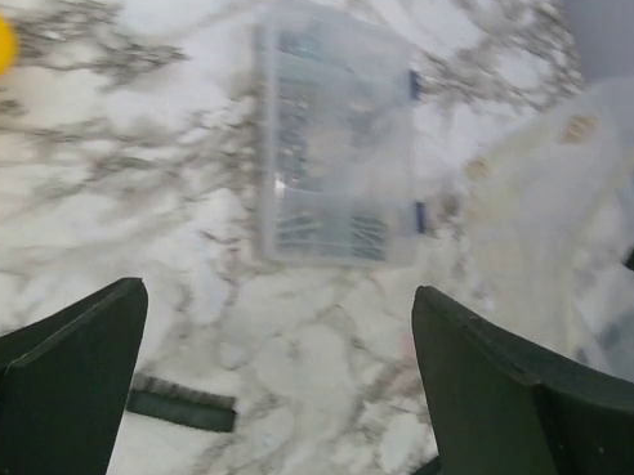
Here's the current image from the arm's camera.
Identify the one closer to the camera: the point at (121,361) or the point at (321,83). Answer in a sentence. Between the point at (121,361) and the point at (321,83), the one closer to the camera is the point at (121,361).
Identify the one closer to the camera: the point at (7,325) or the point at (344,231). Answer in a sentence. Between the point at (7,325) and the point at (344,231), the one closer to the camera is the point at (7,325).
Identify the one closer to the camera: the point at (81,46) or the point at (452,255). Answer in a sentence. Between the point at (81,46) and the point at (452,255), the one closer to the camera is the point at (81,46).
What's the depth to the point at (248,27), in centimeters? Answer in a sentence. The distance between the camera and the point at (248,27) comes out to 40.2 centimeters.
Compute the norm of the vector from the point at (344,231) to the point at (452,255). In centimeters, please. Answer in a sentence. Measured point to point, the point at (344,231) and the point at (452,255) are 13.8 centimeters apart.
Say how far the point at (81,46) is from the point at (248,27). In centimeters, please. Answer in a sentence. The real-world distance between the point at (81,46) and the point at (248,27) is approximately 13.2 centimeters.
